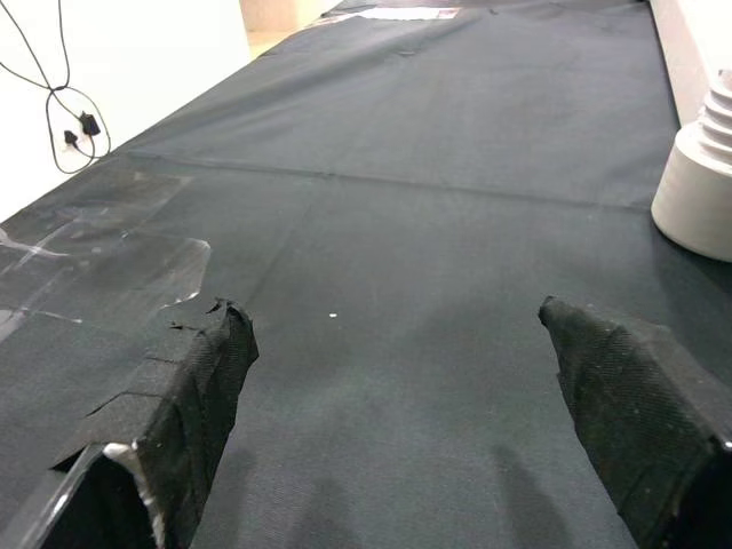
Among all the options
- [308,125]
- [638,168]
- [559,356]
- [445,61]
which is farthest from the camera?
[445,61]

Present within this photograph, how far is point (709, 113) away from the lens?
18.0 centimetres

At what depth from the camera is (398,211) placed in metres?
0.238

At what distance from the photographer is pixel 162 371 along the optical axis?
0.070m

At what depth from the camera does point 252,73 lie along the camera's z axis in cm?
41.3

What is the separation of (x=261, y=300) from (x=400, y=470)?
0.306ft

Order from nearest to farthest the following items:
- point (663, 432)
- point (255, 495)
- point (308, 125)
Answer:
point (663, 432) → point (255, 495) → point (308, 125)

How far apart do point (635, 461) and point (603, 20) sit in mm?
537

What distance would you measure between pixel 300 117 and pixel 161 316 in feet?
0.647

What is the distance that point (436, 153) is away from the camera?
281 millimetres

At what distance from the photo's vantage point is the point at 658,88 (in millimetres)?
338

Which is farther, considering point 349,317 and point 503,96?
point 503,96

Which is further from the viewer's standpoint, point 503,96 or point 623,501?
point 503,96

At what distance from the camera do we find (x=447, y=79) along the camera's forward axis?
0.378 metres

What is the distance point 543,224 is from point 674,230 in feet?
0.175

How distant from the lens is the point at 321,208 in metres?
0.244

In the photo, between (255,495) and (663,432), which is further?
(255,495)

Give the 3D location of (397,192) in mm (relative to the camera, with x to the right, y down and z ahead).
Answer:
(15, -44, 251)

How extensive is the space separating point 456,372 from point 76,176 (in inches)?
10.77

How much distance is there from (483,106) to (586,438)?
0.289m

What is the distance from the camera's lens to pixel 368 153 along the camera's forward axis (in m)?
0.286

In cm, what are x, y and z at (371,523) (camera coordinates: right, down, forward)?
(0.0, 6.7, 12.5)

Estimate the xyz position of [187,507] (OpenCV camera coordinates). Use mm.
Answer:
(-28, 36, 72)
